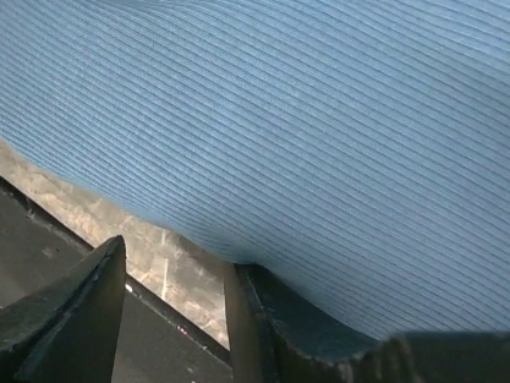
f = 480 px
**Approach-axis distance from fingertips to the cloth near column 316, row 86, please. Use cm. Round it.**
1 centimetre

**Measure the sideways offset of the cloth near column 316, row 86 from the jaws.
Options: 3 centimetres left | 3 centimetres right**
3 centimetres right

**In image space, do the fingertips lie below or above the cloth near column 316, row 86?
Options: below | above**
below

